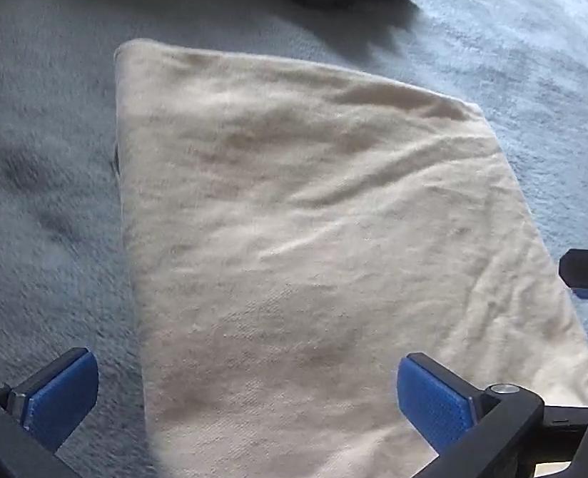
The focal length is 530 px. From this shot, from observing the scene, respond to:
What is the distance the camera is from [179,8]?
283 mm

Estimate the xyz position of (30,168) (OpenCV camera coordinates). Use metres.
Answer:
(-0.106, -0.029, 0.197)

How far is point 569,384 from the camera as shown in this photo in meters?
0.233

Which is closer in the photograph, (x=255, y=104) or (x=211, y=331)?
(x=211, y=331)

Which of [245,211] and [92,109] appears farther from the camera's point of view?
[92,109]

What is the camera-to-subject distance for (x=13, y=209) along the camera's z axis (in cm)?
18.6

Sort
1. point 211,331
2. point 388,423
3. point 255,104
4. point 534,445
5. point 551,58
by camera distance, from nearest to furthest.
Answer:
point 534,445, point 211,331, point 388,423, point 255,104, point 551,58

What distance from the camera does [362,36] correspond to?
34.7 centimetres

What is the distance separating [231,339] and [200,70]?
10.3cm

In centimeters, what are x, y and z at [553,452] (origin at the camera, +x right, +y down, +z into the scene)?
(5.3, 4.3, 9.2)

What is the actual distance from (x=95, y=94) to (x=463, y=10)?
0.374m

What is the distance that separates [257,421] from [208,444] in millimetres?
16

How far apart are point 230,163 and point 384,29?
24.5 cm

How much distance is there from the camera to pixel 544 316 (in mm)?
249

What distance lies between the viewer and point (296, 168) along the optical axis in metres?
0.192

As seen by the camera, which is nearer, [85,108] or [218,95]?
[218,95]

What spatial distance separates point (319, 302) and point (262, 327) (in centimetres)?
2.3

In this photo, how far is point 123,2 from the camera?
0.268 m

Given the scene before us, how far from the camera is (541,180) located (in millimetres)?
352

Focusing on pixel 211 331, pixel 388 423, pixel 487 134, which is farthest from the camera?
pixel 487 134

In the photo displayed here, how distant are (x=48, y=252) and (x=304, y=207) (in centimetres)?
9.6

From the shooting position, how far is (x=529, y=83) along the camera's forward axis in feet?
1.418

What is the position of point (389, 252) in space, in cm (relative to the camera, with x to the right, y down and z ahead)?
(3.6, 0.5, 19.9)
